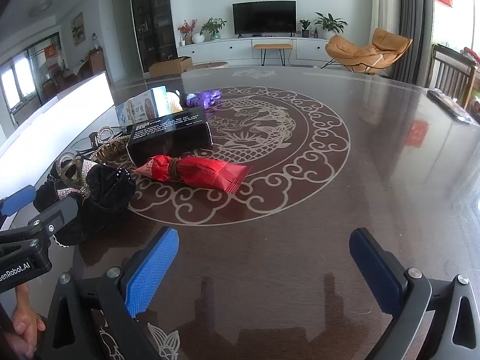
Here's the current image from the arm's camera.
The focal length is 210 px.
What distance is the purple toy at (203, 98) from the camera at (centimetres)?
36.5

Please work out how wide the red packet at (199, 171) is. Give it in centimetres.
3.3

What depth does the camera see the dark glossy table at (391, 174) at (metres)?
0.223

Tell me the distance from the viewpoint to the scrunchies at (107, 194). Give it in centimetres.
16.5

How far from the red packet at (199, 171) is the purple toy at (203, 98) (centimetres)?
22.0

